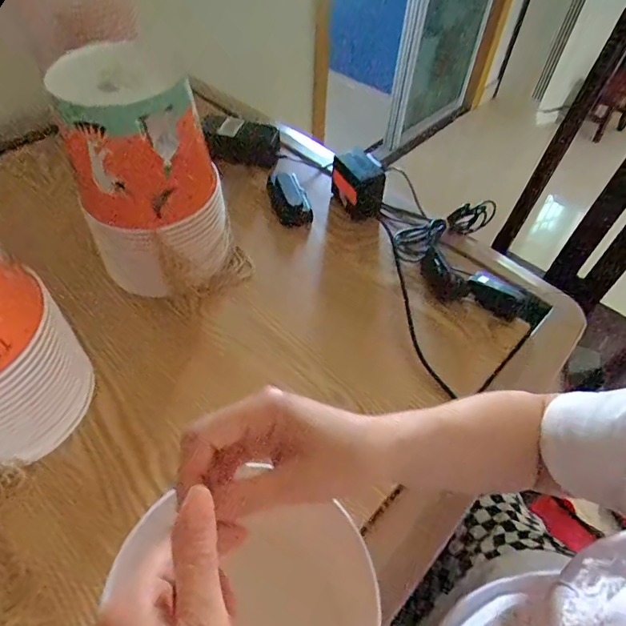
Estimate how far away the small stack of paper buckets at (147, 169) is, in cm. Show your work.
Edges: (103, 41), (180, 290)
True span: about 30.2 cm
Span in the image = sqrt((180 - 103)^2 + (290 - 41)^2) = 261 px
Focal length: about 460 px
Depth = focal length * true span / span in the image = 460 * 30.2 / 261 = 53.2 cm
